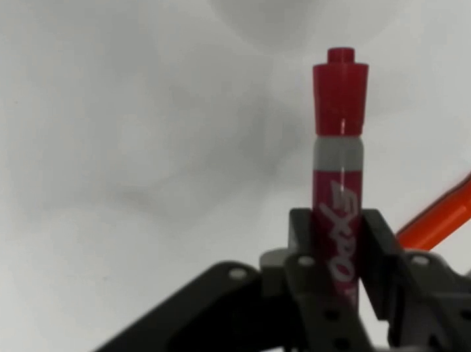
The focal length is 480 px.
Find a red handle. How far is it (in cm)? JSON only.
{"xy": [460, 204], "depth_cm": 34.8}
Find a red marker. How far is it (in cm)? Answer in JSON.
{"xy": [339, 77], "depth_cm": 15.0}
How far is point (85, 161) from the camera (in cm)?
30.8
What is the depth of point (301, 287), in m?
0.115
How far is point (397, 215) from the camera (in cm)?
36.4
